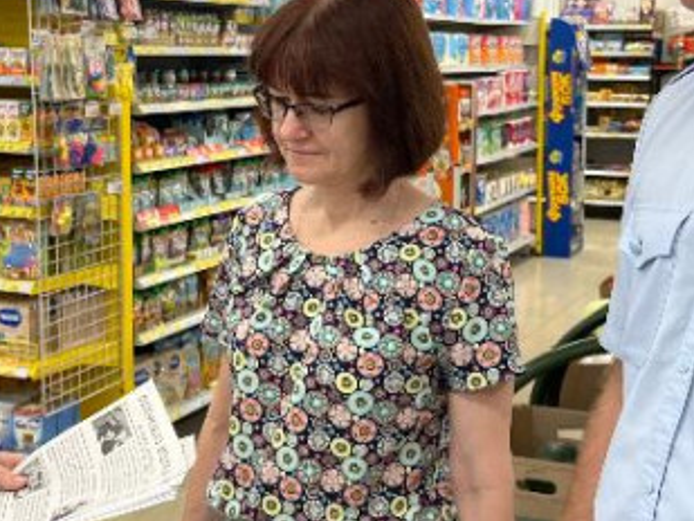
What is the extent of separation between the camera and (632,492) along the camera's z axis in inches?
49.6

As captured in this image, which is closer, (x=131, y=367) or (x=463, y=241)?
(x=463, y=241)

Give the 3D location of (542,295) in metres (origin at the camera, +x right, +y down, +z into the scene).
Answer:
(1.50, 0.26, 9.32)

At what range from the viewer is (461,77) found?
32.0 ft

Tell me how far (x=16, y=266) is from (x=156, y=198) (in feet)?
2.90

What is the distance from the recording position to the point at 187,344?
5.92 m

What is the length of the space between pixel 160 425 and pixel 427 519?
435 mm

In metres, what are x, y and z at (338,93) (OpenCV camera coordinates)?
(-0.01, -0.24, 1.73)

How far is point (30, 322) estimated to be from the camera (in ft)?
16.1

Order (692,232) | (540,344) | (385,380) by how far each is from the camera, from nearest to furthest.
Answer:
1. (692,232)
2. (385,380)
3. (540,344)

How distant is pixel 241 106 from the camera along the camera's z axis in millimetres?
6214

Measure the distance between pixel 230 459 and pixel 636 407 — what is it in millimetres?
694

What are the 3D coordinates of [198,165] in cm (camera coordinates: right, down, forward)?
(-75, -48, 601)

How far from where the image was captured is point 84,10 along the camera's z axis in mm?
4818

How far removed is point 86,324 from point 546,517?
260 cm

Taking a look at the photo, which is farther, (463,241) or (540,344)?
(540,344)

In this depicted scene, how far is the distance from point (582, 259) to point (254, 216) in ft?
31.3

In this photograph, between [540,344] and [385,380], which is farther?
[540,344]

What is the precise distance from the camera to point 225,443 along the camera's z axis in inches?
74.2

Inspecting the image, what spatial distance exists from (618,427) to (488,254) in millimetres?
464

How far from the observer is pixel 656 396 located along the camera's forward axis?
1252mm

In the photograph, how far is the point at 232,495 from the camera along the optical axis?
1748 millimetres

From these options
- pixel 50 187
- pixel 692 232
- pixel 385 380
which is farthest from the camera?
pixel 50 187
